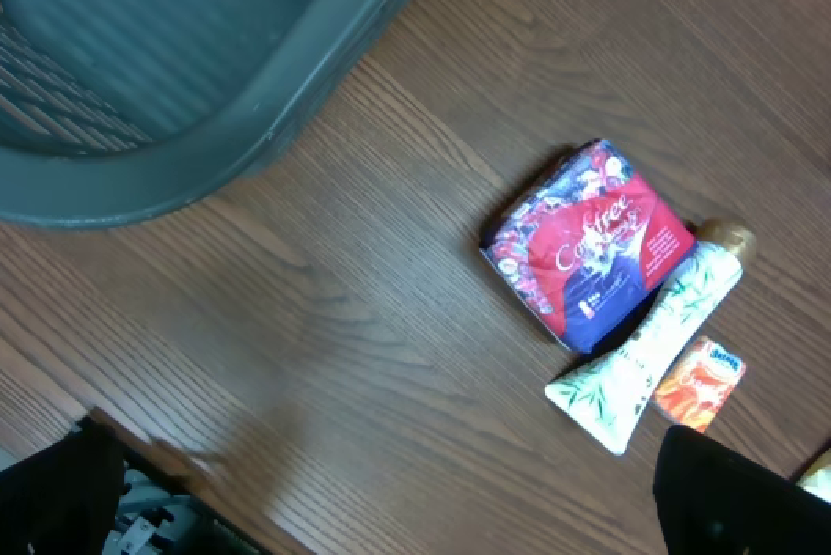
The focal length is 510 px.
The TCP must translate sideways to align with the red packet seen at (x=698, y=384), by 26.7 cm right.
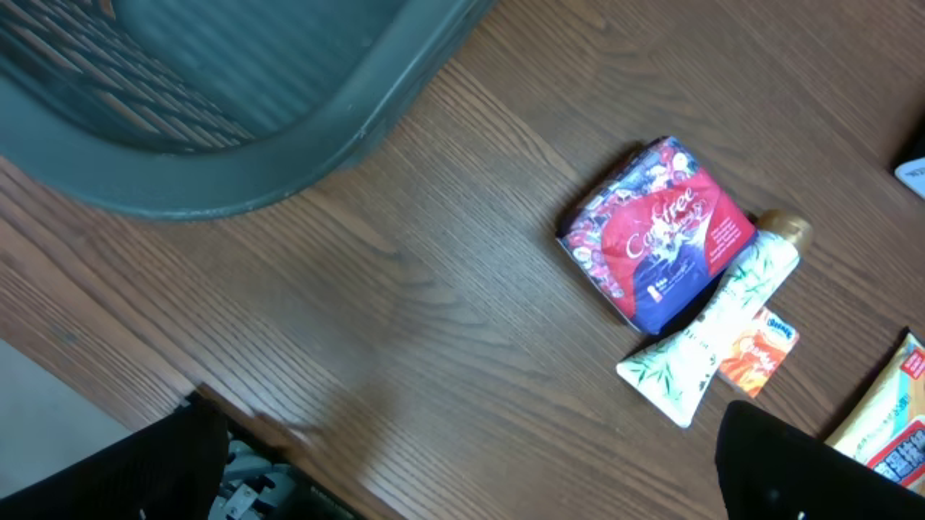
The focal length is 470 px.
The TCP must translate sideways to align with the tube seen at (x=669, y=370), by 17.7 cm right.
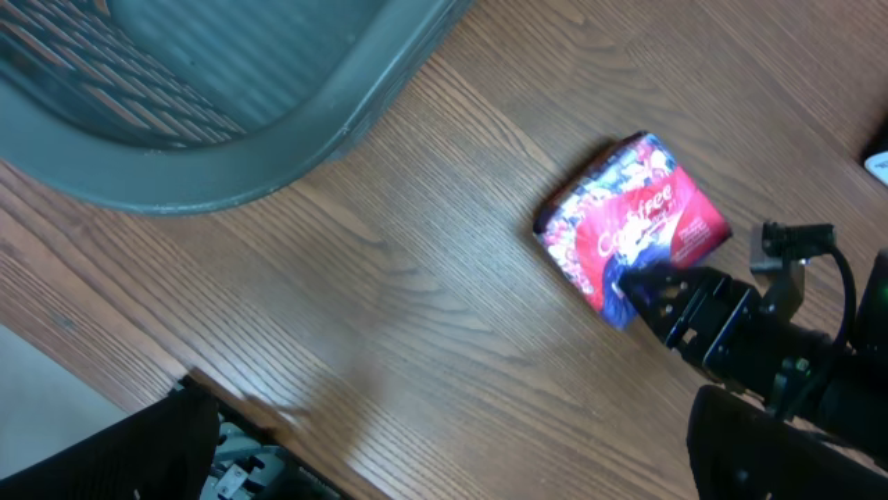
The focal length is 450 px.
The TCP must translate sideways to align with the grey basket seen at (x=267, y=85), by 15.7 cm left.
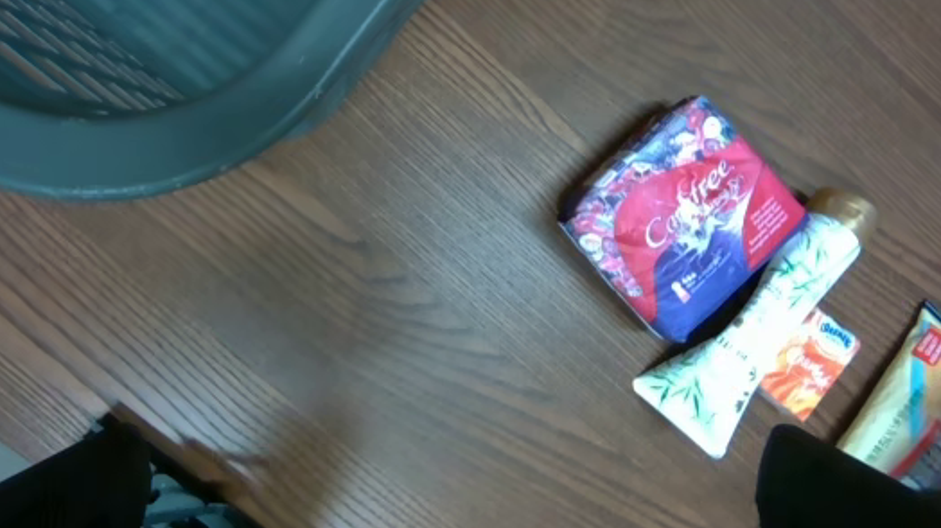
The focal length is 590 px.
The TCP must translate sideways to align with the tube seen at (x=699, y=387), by 17.7 cm right.
